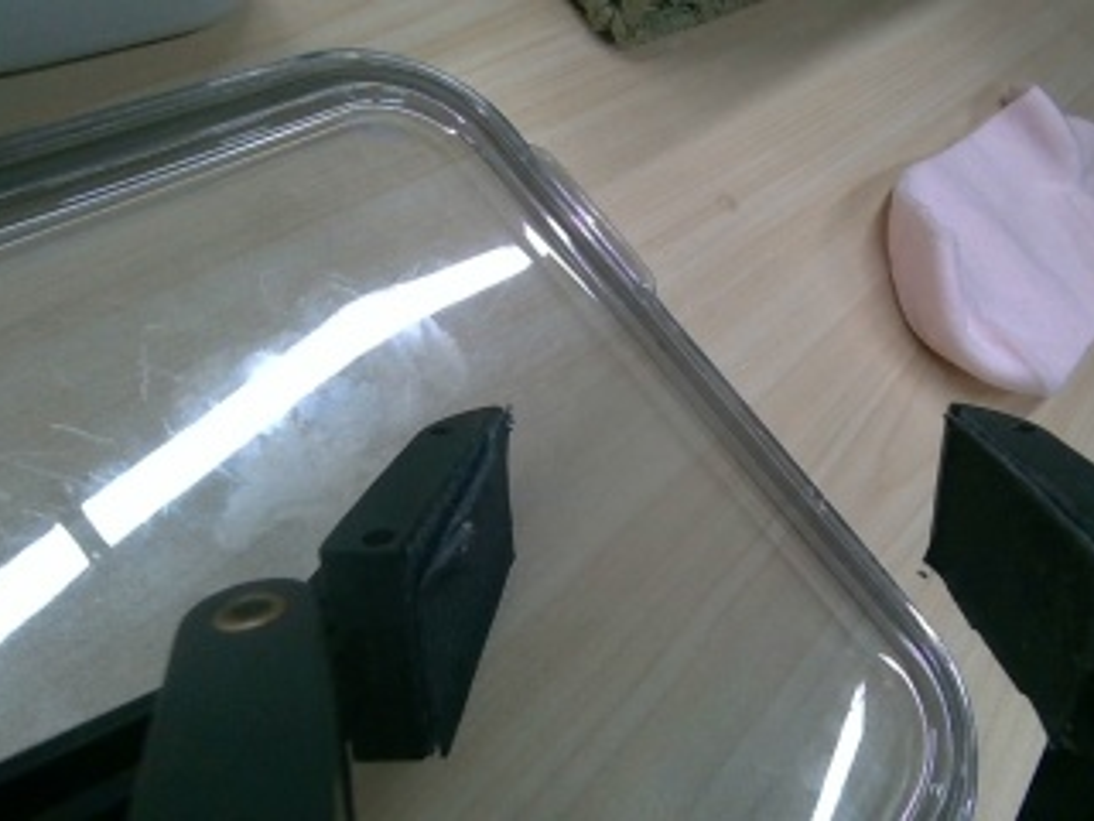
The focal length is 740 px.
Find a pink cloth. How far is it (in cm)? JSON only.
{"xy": [1027, 248], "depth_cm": 24.6}
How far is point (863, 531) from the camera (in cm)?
17.5
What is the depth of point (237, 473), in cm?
11.7
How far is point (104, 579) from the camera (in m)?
0.105
